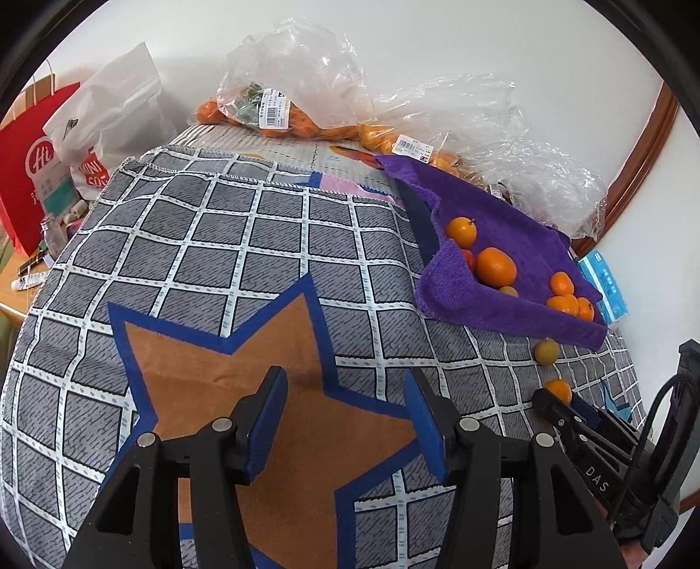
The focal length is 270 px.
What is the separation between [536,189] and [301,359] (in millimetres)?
463

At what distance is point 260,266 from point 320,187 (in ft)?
0.379

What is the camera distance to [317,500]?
93 mm

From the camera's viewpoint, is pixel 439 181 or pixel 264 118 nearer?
pixel 264 118

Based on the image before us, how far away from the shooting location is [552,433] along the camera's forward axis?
154 millimetres

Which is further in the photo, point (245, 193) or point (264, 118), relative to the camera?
point (264, 118)

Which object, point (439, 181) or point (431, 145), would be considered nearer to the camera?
point (439, 181)

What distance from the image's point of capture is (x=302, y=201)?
0.708ft

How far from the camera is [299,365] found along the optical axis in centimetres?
13.2

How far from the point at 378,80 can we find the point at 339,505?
1.684ft

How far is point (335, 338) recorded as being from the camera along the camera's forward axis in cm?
14.8

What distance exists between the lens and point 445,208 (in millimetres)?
290

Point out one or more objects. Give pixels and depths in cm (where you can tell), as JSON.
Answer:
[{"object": "yellow fruit", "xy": [546, 350], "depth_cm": 18.9}, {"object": "orange", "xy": [559, 390], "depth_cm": 16.3}, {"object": "purple towel tray", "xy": [463, 302], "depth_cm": 17.1}, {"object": "white bag", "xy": [114, 110]}, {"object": "red paper bag", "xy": [26, 161]}]

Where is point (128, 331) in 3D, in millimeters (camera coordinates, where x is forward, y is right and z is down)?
(106, -112, 14)

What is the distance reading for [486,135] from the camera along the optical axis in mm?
343

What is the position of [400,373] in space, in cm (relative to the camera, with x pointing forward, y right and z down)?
(14.8, 3.2, 4.0)

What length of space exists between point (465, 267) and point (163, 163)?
0.895ft

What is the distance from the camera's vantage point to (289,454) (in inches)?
4.08
